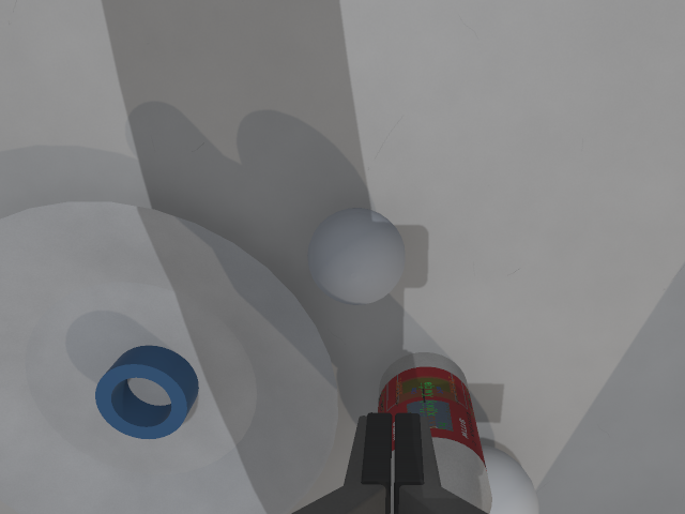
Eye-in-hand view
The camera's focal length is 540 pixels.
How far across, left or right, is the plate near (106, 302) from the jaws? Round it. 6 in left
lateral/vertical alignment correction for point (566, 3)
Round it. 3 in right and 5 in up
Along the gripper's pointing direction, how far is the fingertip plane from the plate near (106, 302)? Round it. approximately 5 in
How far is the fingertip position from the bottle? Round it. approximately 4 in
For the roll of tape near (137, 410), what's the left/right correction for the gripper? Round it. 6 in left
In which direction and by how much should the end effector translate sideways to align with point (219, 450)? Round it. 4 in left
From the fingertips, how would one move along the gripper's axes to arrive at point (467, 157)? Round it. 1 in right, 3 in up and 5 in forward
